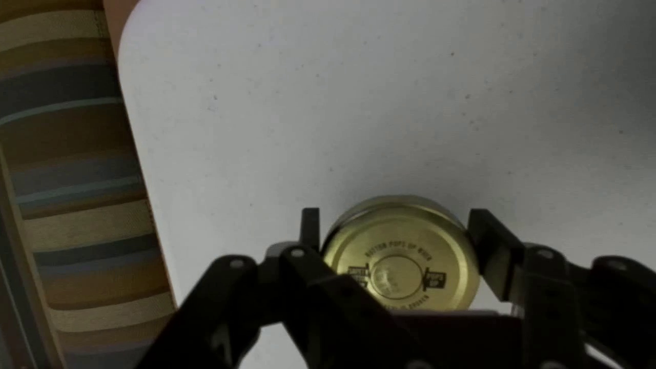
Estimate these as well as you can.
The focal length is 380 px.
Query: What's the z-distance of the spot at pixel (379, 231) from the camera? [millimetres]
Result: 151 mm
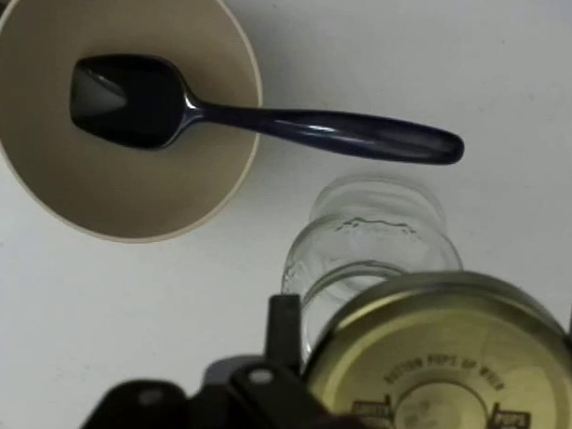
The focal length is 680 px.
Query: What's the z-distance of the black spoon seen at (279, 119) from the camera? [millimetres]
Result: 323 mm
